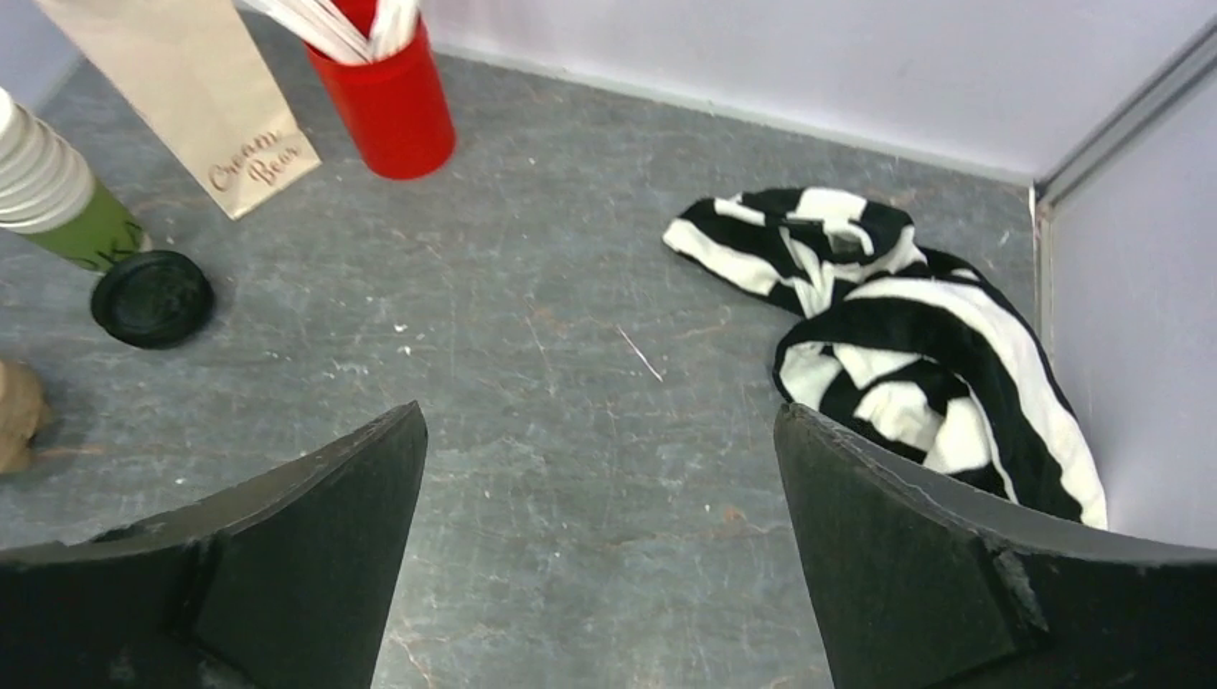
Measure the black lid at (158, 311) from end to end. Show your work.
Real size ≈ 9.7 cm
Endpoints: (123, 260), (180, 342)
Size in pixels = √((180 − 123)² + (342 − 260)²) = 100 px
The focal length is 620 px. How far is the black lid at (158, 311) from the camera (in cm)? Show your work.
Depth = focal length × real size / size in pixels = 620 × 9.7 / 100 = 60.1 cm
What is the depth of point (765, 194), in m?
0.61
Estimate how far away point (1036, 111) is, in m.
0.63
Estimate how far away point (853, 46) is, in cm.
62.2
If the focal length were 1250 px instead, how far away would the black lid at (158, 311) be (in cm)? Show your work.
Depth = focal length × real size / size in pixels = 1250 × 9.7 / 100 = 121.2 cm
